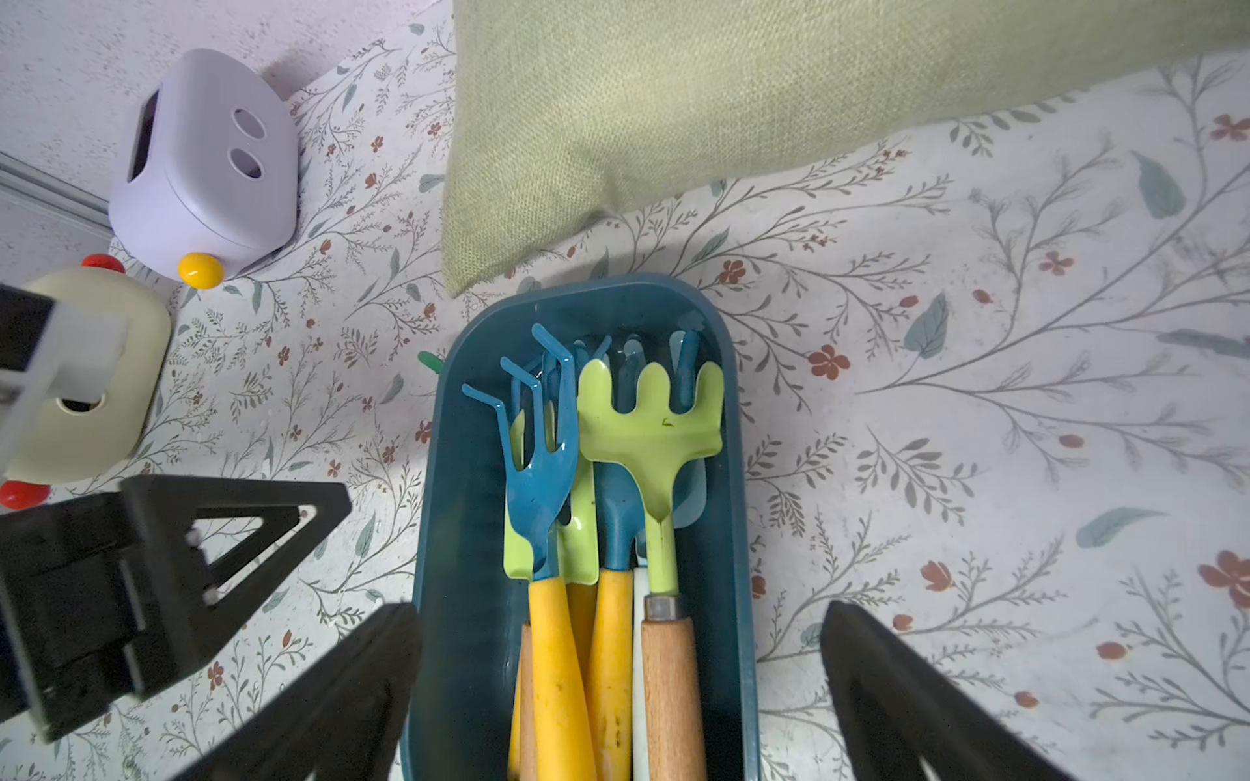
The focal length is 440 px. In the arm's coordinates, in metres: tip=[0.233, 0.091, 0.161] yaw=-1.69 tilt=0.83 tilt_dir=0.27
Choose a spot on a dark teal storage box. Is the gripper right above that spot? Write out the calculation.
Dark teal storage box: at (471, 603)
Where the gripper would land: (731, 569)
Gap right in the picture ≈ -0.140 m
Gap up in the picture ≈ -0.019 m
Picture right, in the arm's axes = (cos(yaw), sin(yaw)) = (cos(-1.69), sin(-1.69)) = (-0.119, -0.993)
Picture up, in the arm's axes = (-sin(yaw), cos(yaw)) = (0.993, -0.119)
Move = gap right · picture right + gap up · picture up = -0.140 · (-0.119, -0.993) + (-0.019) · (0.993, -0.119) = (-0.002, 0.141) m
New position = tip + move = (0.233, 0.091) + (-0.002, 0.141) = (0.231, 0.232) m
Length of the move = √((-0.002)² + 0.141²) = 0.141 m
Lined up (within 0.02 m)? 0.141 ≥ 0.02, so no
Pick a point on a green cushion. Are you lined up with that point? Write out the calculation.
Green cushion: at (622, 101)
Where the gripper would land: (731, 569)
Gap right in the picture ≈ -0.018 m
Gap up in the picture ≈ 0.188 m
Picture right, in the arm's axes = (cos(yaw), sin(yaw)) = (cos(-1.69), sin(-1.69)) = (-0.119, -0.993)
Picture up, in the arm's axes = (-sin(yaw), cos(yaw)) = (0.993, -0.119)
Move = gap right · picture right + gap up · picture up = -0.018 · (-0.119, -0.993) + 0.188 · (0.993, -0.119) = (0.189, -0.004) m
New position = tip + move = (0.233, 0.091) + (0.189, -0.004) = (0.422, 0.087) m
Length of the move = √(0.189² + (-0.004)²) = 0.189 m
Lined up (within 0.02 m)? 0.189 ≥ 0.02, so no
